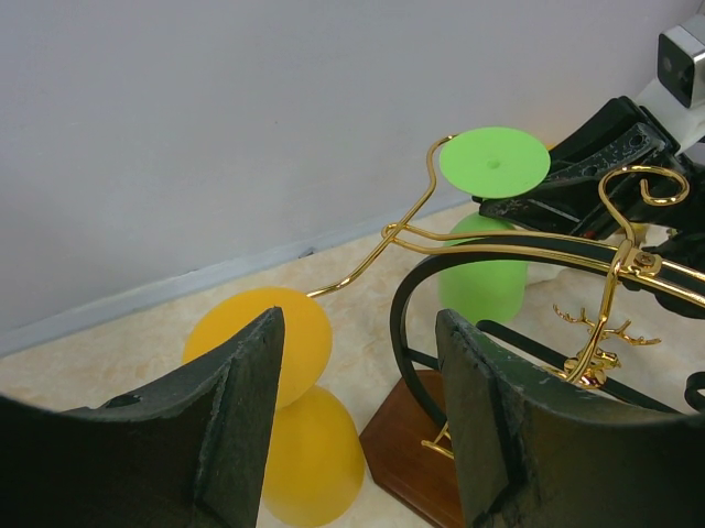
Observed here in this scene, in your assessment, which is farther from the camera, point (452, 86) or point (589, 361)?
point (452, 86)

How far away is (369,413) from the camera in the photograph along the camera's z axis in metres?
0.447

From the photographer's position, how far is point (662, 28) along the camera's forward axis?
0.633 metres

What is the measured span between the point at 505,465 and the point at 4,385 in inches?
23.63

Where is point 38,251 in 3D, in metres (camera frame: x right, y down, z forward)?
(-0.362, -0.015, 0.481)

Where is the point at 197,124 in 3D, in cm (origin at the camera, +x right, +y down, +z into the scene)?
(-17.3, -15.1, 46.2)

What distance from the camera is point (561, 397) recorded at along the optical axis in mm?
75

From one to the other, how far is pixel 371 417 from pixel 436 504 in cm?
10.3

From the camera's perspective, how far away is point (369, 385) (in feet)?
1.537

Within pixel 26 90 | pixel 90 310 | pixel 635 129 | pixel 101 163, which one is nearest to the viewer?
pixel 635 129

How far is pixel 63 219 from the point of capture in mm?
470

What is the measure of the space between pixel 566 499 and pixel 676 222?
361 millimetres

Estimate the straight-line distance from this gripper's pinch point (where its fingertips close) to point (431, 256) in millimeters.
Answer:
132

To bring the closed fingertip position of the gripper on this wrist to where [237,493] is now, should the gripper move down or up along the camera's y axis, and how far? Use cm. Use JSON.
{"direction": "down", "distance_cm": 3.1}

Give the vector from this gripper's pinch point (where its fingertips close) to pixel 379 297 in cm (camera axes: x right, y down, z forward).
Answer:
(2.6, 2.3, 40.1)

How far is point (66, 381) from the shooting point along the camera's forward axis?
1.592ft

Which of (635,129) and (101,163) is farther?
(101,163)

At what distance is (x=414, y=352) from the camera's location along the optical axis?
36.2cm

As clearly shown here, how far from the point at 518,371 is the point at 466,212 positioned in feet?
1.942

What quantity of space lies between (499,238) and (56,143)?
16.89 inches

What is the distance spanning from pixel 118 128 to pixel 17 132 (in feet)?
0.278

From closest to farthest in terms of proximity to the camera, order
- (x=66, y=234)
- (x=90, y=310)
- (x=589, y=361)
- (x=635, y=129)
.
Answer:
1. (x=589, y=361)
2. (x=635, y=129)
3. (x=66, y=234)
4. (x=90, y=310)

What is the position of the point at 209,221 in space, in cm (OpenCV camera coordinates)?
(-19.0, -5.5, 54.9)

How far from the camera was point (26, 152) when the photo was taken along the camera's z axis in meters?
0.412

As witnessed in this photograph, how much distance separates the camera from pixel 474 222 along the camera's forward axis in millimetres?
361

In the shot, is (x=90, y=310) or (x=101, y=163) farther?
(x=90, y=310)

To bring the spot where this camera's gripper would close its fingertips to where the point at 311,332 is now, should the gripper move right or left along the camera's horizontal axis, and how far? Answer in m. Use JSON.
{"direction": "left", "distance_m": 0.024}
